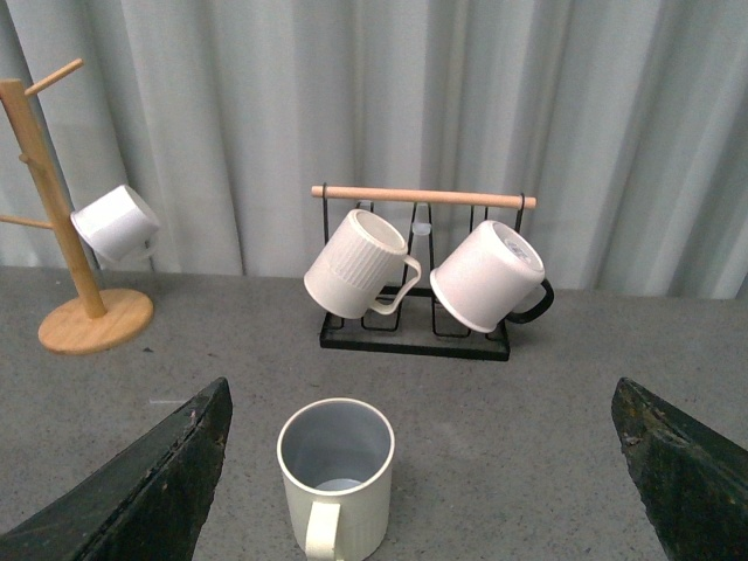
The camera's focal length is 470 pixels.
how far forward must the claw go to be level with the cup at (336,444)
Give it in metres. 0.187 metres
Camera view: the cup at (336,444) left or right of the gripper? left
